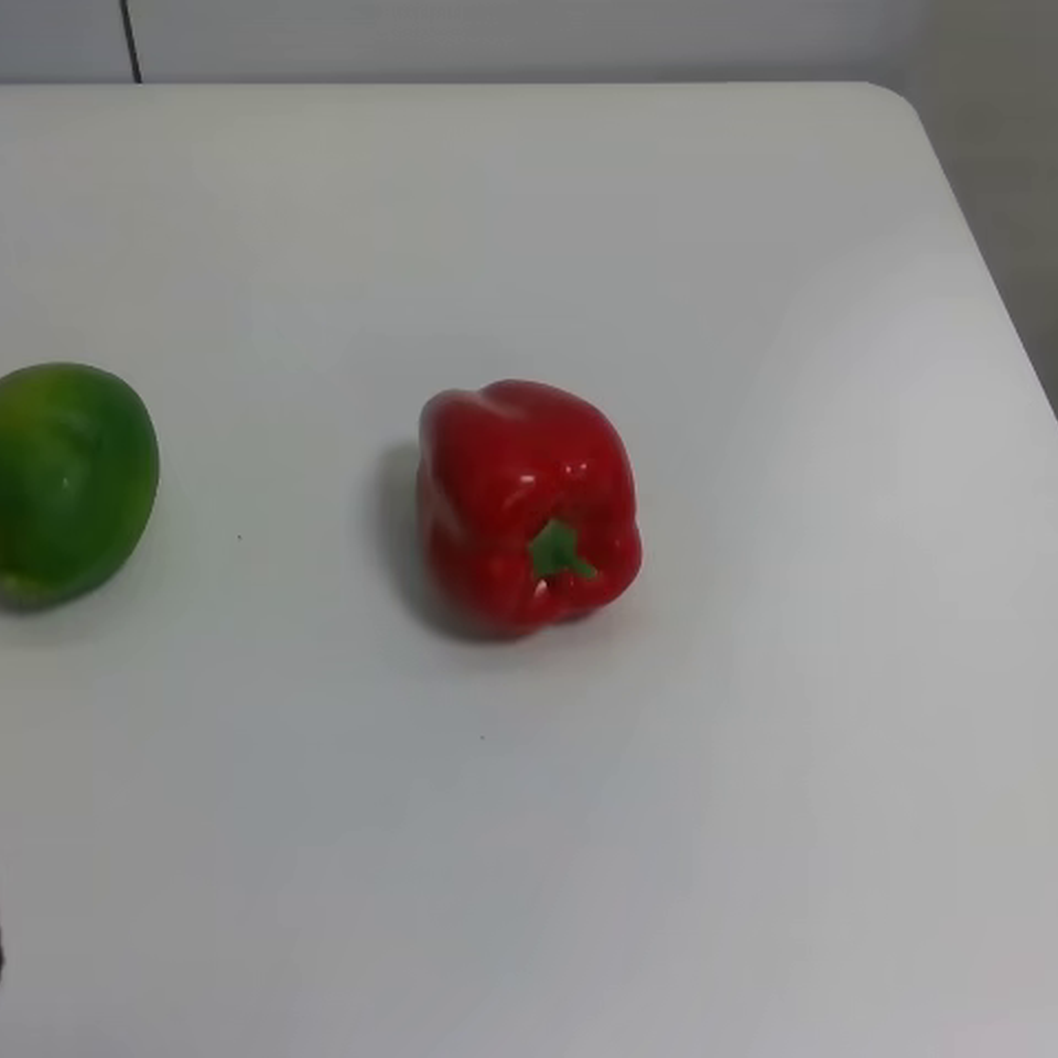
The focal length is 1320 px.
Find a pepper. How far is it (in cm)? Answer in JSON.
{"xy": [527, 508], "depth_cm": 41.4}
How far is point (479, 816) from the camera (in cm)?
40.8
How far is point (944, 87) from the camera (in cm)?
69.2
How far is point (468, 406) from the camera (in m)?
0.445
